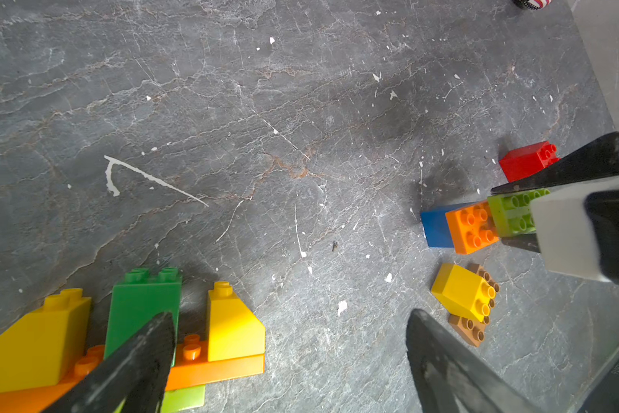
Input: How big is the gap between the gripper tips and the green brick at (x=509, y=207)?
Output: approximately 19.3 cm
